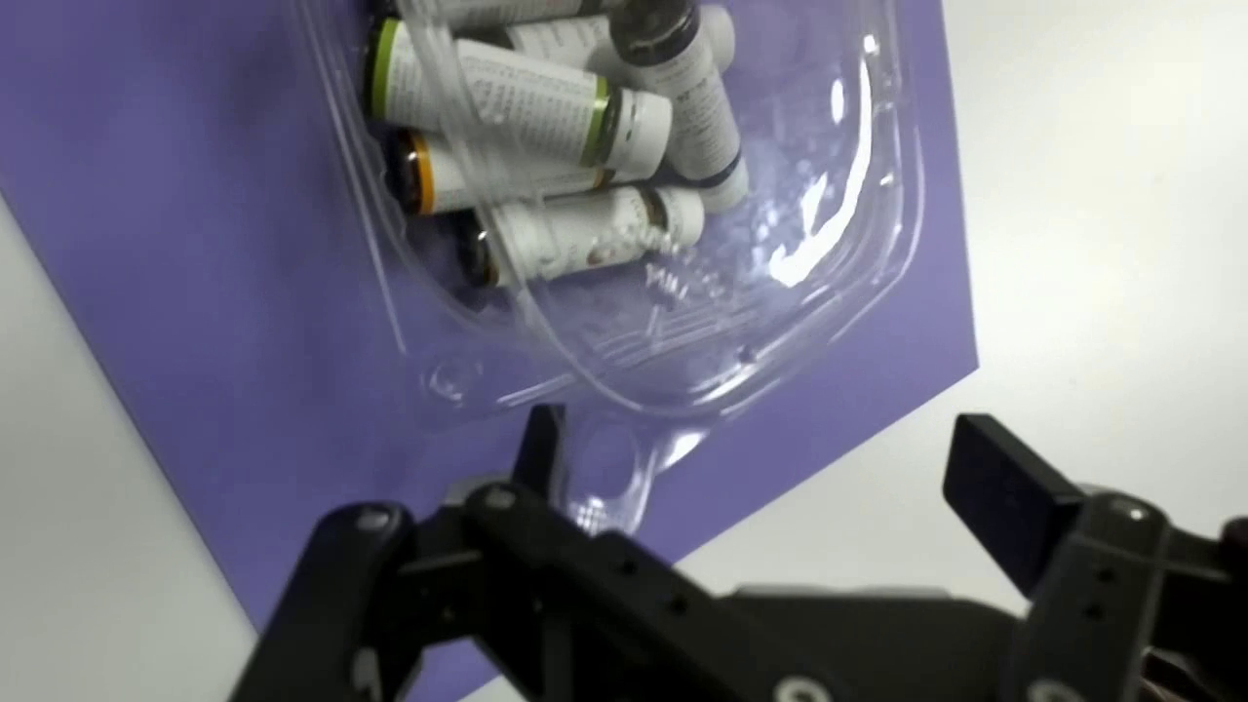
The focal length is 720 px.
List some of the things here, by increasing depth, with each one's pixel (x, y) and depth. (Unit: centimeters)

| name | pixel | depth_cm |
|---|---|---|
| small bottle | [566, 114] | 17.9 |
| purple sheet | [156, 163] | 18.1 |
| small bottle | [666, 46] | 18.2 |
| small bottle | [424, 174] | 18.7 |
| small bottle | [585, 43] | 19.7 |
| small bottle | [616, 226] | 21.8 |
| clear plastic container | [648, 356] | 26.4 |

